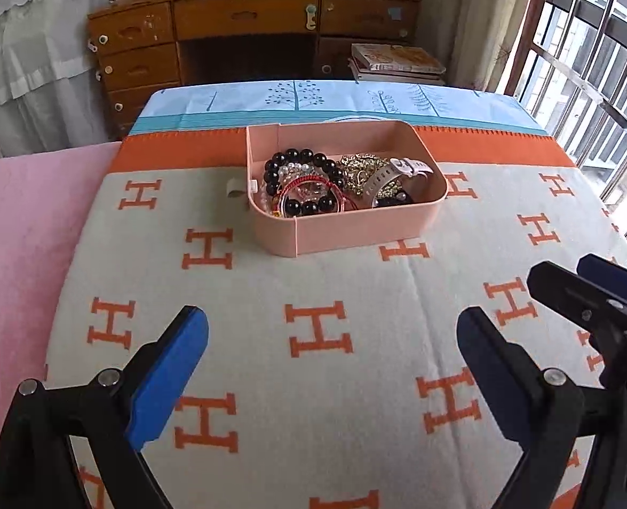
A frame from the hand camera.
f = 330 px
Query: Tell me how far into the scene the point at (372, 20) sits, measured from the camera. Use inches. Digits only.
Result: 34.3
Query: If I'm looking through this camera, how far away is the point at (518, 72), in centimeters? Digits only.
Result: 74.0
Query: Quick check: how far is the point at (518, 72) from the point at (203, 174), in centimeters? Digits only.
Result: 96.3
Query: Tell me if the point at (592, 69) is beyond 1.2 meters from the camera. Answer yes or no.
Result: No.
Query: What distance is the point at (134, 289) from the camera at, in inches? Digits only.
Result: 10.1
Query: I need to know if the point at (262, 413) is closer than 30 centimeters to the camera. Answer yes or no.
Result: Yes.
